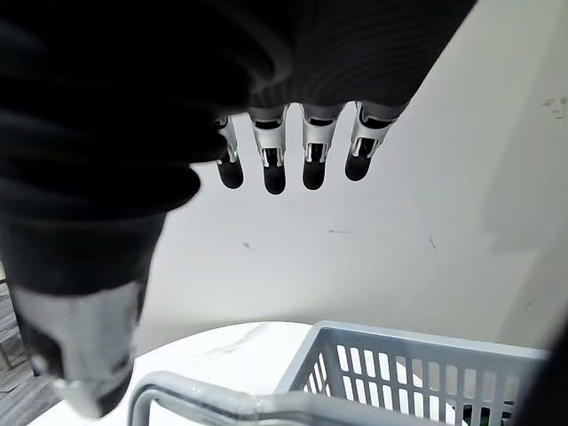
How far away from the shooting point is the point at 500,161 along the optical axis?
40.8 cm

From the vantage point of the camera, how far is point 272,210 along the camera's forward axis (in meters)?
0.538

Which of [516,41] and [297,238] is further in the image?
[297,238]

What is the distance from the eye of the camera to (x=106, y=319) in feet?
0.234

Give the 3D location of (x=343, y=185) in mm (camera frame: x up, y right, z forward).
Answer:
(68, 120, 486)

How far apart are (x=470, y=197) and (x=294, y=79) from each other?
0.480m

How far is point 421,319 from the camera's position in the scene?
529 millimetres

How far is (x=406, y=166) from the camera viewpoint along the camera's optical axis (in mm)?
448

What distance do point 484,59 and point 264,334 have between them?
62.7cm

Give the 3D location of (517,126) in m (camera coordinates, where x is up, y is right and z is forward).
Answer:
(0.142, 0.352, 0.387)

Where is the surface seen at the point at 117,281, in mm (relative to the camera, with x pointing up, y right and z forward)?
(-15, -40, 68)

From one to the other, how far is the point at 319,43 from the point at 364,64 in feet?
0.045

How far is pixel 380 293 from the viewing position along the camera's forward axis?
535mm

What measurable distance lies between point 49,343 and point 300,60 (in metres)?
0.097

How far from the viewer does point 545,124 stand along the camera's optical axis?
0.376m

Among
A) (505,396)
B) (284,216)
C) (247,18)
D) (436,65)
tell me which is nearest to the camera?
(247,18)

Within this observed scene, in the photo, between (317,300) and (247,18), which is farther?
(317,300)

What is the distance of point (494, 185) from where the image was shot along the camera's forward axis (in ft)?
1.380

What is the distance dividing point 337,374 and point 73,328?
1.081ft

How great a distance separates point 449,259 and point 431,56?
0.503 m

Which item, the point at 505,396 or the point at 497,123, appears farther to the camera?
the point at 497,123

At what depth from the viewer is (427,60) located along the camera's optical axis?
0.226 ft

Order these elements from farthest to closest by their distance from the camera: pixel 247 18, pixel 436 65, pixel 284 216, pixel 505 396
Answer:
pixel 284 216, pixel 436 65, pixel 505 396, pixel 247 18
